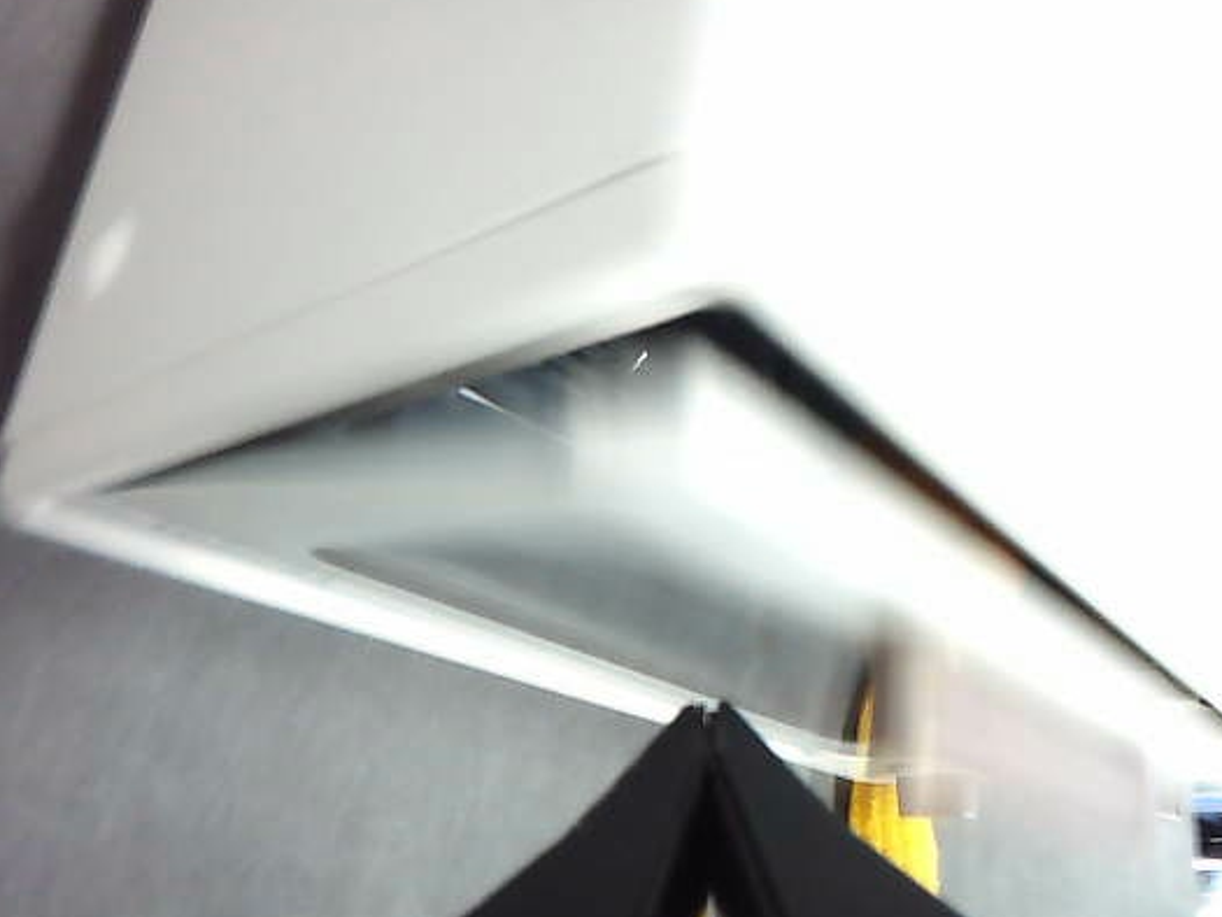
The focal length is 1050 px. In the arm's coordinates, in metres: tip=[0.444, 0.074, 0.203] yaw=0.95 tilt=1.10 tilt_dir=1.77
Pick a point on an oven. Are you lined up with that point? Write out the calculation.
Oven: at (413, 175)
Spot straight below the gripper: (13, 845)
Offset right in the picture ≈ -0.030 m (measured parallel to the ground, though from here the point appears right of the landing spot)
Offset up in the picture ≈ 0.081 m
Picture right, in the arm's axes = (cos(yaw), sin(yaw)) = (cos(0.95), sin(0.95)) = (0.582, 0.813)
Picture up, in the arm's axes = (-sin(yaw), cos(yaw)) = (-0.813, 0.582)
Move = offset right · picture right + offset up · picture up = -0.030 · (0.582, 0.813) + 0.081 · (-0.813, 0.582) = (-0.083, 0.023) m
New position = tip + move = (0.444, 0.074) + (-0.083, 0.023) = (0.361, 0.097) m
Distance to move = √((-0.083)² + 0.023²) = 0.086 m
Lined up (within 0.02 m)? 0.086 ≥ 0.02, so no
